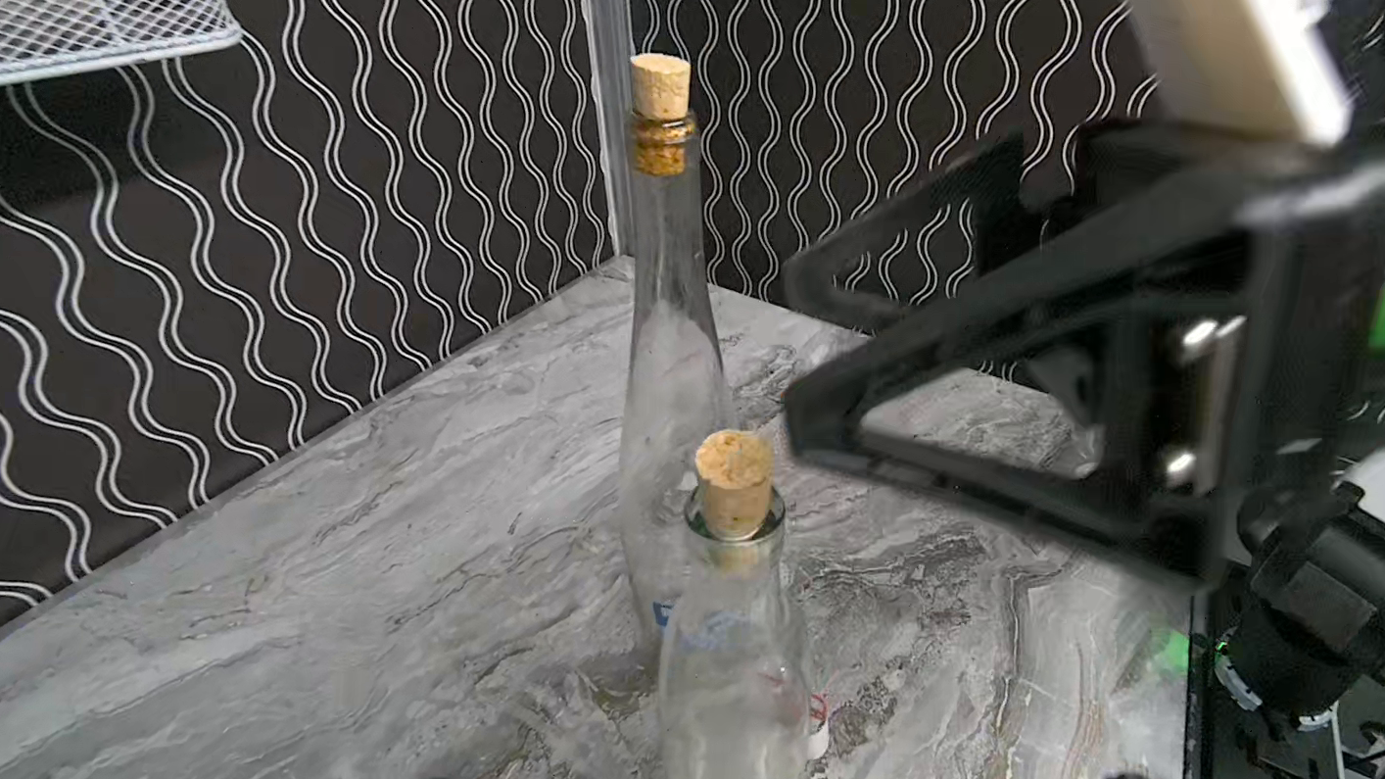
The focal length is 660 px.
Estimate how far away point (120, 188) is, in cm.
45.7
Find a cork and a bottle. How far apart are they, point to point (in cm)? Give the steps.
Cork: pixel (736, 456), depth: about 17.8 cm
Bottle: pixel (677, 411), depth: about 31.3 cm
Difference in the image plane: about 4.3 cm
Depth difference = 31.3 - 17.8 = 13.5 cm
Distance = sqrt(difference in the image plane^2 + depth difference^2) = sqrt(4.3^2 + 13.5^2) = 14.2 cm
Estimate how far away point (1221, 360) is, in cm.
10.1
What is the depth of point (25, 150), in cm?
41.2
